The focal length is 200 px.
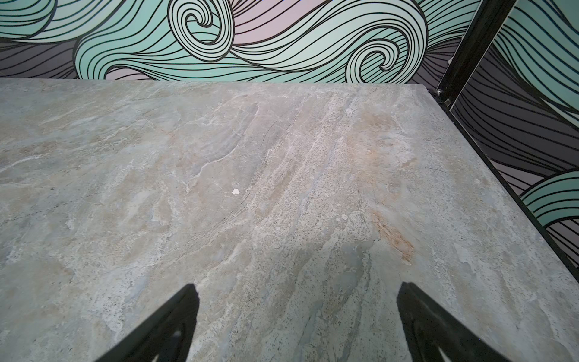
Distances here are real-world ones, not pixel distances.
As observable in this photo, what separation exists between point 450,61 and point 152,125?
20.89 inches

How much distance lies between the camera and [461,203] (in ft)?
0.74

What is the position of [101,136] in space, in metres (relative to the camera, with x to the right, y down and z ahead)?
(-0.278, -0.055, 0.287)

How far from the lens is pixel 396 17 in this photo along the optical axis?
0.35 metres

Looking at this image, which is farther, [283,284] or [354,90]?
[354,90]

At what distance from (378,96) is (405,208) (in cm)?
22.5

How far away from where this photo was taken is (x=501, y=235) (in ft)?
0.66

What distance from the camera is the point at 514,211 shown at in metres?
0.22

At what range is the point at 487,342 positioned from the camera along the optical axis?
0.485 ft

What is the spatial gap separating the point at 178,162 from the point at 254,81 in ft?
0.80

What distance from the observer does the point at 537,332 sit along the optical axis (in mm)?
152

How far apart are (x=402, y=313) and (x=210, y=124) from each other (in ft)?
1.02

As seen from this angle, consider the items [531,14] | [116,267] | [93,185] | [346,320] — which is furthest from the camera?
[531,14]

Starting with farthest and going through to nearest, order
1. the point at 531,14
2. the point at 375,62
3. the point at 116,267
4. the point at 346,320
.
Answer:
the point at 375,62 → the point at 531,14 → the point at 116,267 → the point at 346,320

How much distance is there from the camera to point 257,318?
156 millimetres

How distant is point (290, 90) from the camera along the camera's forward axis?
0.38 m

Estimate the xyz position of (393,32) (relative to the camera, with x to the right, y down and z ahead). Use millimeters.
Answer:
(170, -243, 361)

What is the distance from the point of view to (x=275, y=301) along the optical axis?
0.16m

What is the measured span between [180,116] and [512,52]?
512 mm

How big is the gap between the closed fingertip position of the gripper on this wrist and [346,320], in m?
0.09

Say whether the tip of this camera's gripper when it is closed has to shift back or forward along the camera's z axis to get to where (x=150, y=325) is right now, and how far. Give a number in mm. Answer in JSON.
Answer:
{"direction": "back", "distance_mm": 27}

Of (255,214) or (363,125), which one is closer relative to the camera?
(255,214)

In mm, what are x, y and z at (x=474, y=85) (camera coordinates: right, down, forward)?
(316, -156, 364)

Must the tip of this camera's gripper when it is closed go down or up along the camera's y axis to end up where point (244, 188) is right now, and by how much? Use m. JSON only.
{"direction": "up", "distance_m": 0.039}

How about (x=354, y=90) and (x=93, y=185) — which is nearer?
(x=93, y=185)

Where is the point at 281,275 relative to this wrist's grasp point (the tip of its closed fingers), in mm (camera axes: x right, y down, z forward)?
(-13, 28, 81)
